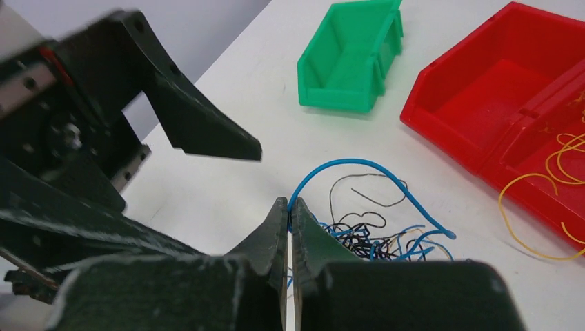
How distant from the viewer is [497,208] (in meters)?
0.32

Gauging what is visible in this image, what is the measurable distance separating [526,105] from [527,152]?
0.189ft

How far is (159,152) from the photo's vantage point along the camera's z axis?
622 millimetres

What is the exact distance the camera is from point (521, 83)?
37.8 cm

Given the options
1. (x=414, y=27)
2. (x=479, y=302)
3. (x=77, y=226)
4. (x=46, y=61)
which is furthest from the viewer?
(x=414, y=27)

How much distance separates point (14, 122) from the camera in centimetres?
14.0

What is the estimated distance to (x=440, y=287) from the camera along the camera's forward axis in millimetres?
31

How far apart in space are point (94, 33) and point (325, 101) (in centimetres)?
33.2

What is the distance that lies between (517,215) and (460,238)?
0.06 m

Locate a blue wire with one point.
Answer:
[359,161]

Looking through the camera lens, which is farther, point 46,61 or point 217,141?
point 217,141

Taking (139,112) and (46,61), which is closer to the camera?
(46,61)

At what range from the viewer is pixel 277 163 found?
18.72 inches

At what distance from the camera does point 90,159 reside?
0.566 ft

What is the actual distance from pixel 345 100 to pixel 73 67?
0.34 m

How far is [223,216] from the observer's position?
463mm

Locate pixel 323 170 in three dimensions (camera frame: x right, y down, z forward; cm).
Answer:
(4.5, 0.4, 43.2)

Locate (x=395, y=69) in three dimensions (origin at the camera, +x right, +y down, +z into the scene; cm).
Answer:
(16.6, -16.0, 47.9)
